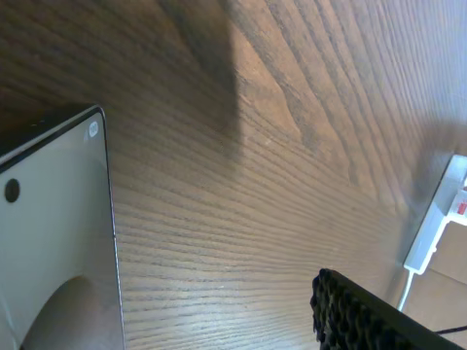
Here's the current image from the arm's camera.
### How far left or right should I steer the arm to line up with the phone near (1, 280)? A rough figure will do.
4 cm left to line up with the phone near (1, 280).

